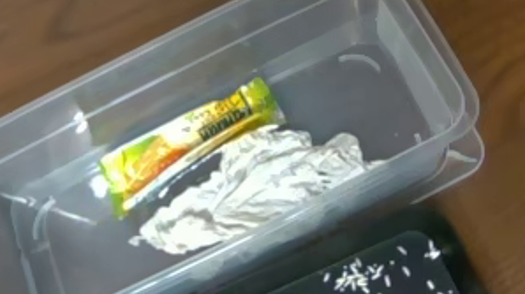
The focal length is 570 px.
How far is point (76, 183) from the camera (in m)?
0.419
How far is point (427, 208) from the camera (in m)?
0.374
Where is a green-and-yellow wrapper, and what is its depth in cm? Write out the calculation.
Pixel: (143, 164)
Endpoints: (109, 188), (270, 94)
Size in the image = √((270 − 109)² + (188 − 94)²) = 186 px
Real size ≈ 13.1 cm
Depth = focal length × real size / size in the image = 570 × 13.1 / 186 = 40.1 cm
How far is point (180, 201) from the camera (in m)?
0.391
